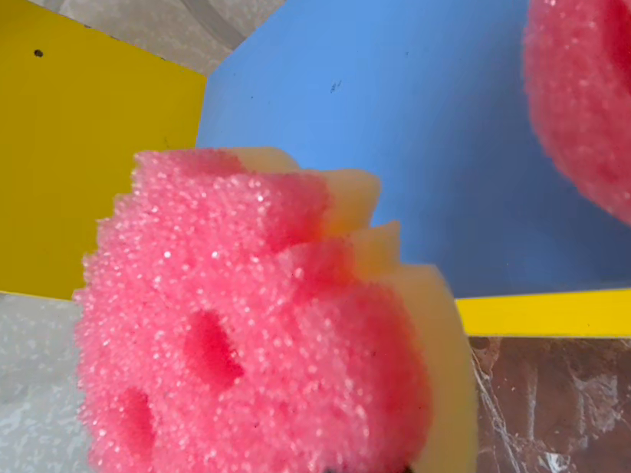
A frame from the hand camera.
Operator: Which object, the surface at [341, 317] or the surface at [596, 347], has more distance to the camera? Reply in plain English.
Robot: The surface at [596, 347], by depth.
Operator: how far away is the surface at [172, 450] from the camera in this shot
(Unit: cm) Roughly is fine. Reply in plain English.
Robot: Looks like 12 centimeters.
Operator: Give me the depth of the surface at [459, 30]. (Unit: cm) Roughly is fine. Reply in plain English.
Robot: Around 20 centimeters.
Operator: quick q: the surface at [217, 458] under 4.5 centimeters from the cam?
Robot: No
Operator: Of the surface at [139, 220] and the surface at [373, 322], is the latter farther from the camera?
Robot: No
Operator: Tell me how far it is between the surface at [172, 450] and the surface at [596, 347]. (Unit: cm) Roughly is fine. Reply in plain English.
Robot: I get 24 centimeters.
